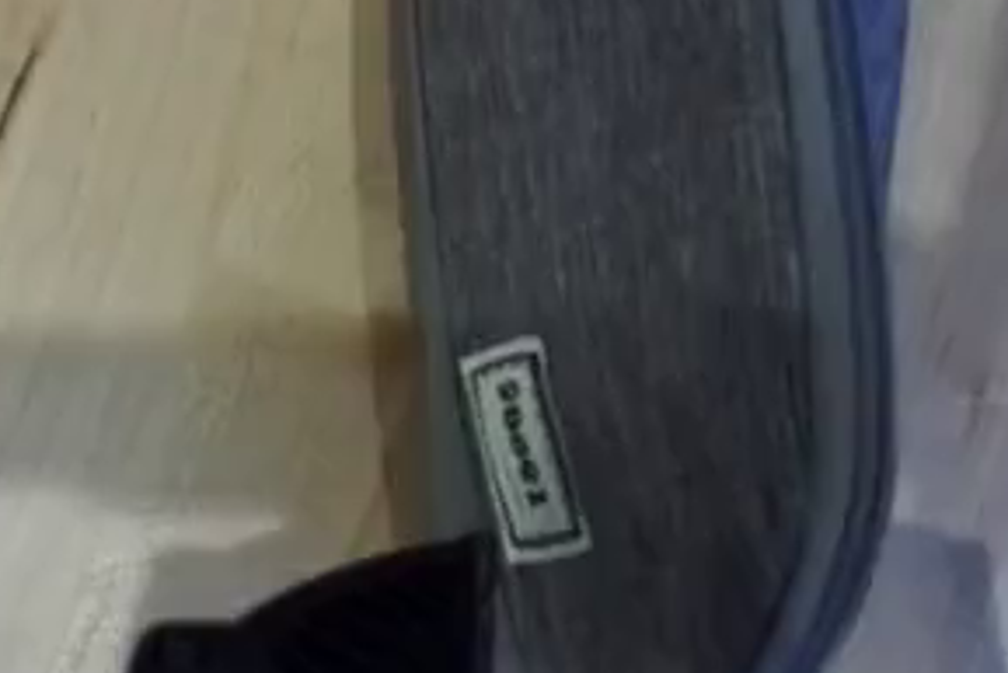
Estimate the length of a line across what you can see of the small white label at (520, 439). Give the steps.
True size ≈ 3.8 cm
Endpoints: (496, 345), (551, 558)
Size in the image = sqrt((551 - 496)^2 + (558 - 345)^2) = 220 px
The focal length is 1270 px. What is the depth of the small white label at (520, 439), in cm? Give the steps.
Distance from the camera = focal length * true size / size in the image = 1270 * 3.8 / 220 = 21.9 cm
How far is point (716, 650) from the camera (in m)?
0.190
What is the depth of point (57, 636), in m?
0.239
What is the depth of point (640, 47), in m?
0.200
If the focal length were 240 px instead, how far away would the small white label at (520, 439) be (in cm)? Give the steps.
Distance from the camera = focal length * true size / size in the image = 240 * 3.8 / 220 = 4.1 cm
